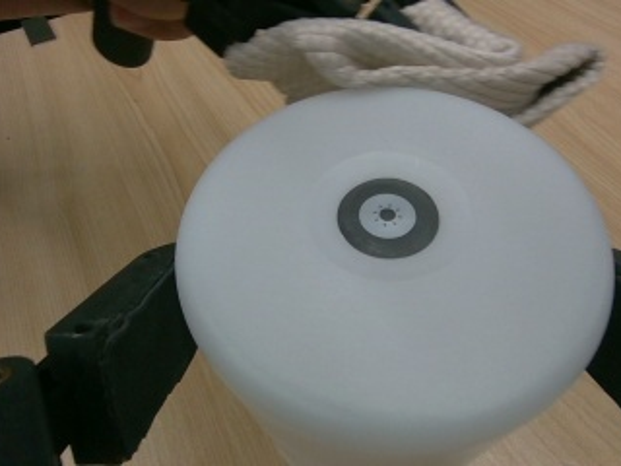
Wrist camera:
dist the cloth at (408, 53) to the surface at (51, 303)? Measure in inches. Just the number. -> 8
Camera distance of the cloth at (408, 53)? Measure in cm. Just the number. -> 10
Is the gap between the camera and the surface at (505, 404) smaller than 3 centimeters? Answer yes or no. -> No.
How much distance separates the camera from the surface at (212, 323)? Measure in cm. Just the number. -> 6
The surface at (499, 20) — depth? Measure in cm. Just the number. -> 34
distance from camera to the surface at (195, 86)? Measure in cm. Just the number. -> 32
